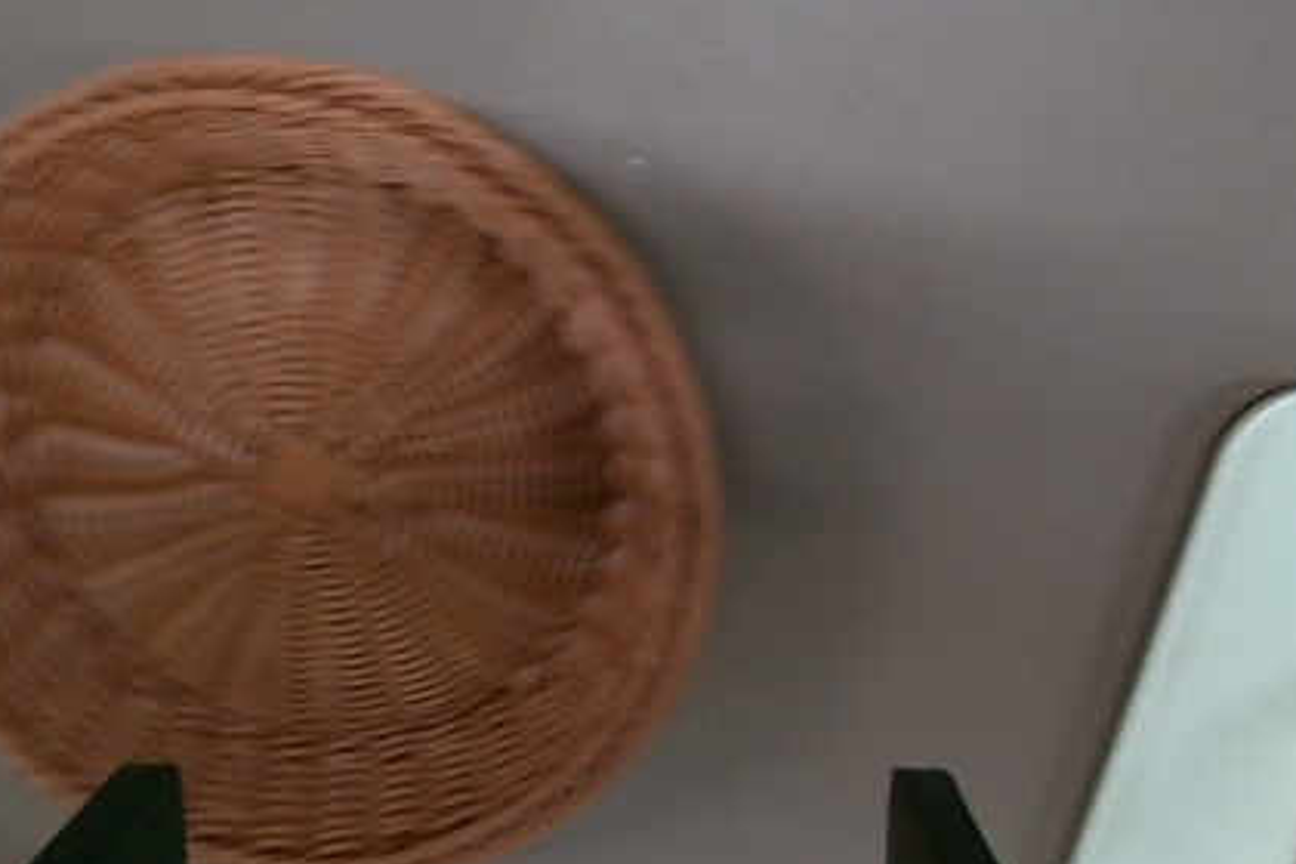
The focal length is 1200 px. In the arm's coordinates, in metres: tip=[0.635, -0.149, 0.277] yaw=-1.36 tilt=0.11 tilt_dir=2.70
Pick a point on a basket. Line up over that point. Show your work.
Basket: at (288, 455)
Spot straight below the gripper: (636, 393)
Offset right in the picture ≈ -0.130 m
Offset up in the picture ≈ -0.035 m
Picture right, in the arm's axes = (cos(yaw), sin(yaw)) = (cos(-1.36), sin(-1.36)) = (0.209, -0.978)
Picture up, in the arm's axes = (-sin(yaw), cos(yaw)) = (0.978, 0.209)
Move = offset right × picture right + offset up × picture up = -0.130 × (0.209, -0.978) + (-0.035) × (0.978, 0.209) = (-0.061, 0.120) m
New position = tip + move = (0.635, -0.149) + (-0.061, 0.120) = (0.574, -0.029) m
Distance to move = √((-0.061)² + 0.120²) = 0.135 m
Lined up before moving (within 0.02 m)? 0.135 ≥ 0.02, so no
